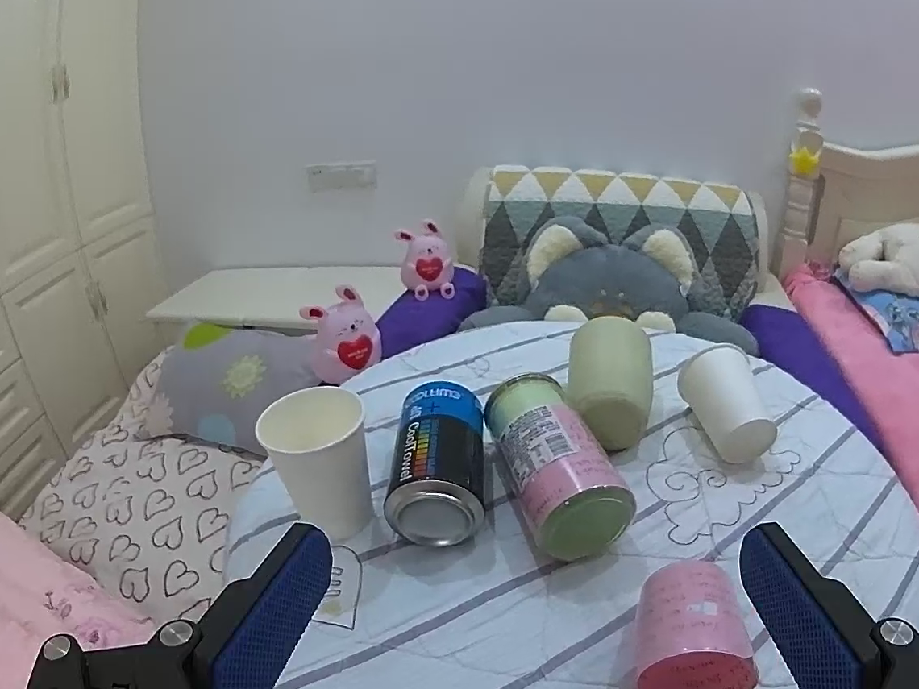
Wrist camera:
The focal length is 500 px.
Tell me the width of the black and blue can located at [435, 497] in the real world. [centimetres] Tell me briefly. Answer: The black and blue can located at [435, 497]: about 6.0 centimetres.
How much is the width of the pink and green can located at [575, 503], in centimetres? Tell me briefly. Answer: Around 6.2 centimetres, I'd say.
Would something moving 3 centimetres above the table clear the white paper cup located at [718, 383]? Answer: no
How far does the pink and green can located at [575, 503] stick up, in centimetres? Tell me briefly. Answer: It stands 6.2 centimetres high.
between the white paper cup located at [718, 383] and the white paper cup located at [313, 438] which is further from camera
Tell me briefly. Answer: It's the white paper cup located at [718, 383].
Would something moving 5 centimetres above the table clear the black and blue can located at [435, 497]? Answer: no
